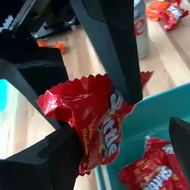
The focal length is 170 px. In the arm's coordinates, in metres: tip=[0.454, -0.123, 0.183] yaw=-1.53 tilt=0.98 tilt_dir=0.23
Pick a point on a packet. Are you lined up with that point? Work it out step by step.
Packet: pixel (89, 124)
Going straight down, the gripper lands at: (129, 126)
Gap right in the picture ≈ -0.016 m
Gap up in the picture ≈ -0.008 m
Picture right, in the arm's axes = (cos(yaw), sin(yaw)) = (cos(-1.53), sin(-1.53)) = (0.041, -0.999)
Picture up, in the arm's axes = (-sin(yaw), cos(yaw)) = (0.999, 0.041)
Move = gap right * picture right + gap up * picture up = -0.016 * (0.041, -0.999) + (-0.008) * (0.999, 0.041) = (-0.009, 0.016) m
New position = tip + move = (0.454, -0.123) + (-0.009, 0.016) = (0.445, -0.107) m
Distance to move = sqrt((-0.009)^2 + 0.016^2) = 0.018 m
Lined up (within 0.02 m)? 0.018 < 0.02, so yes
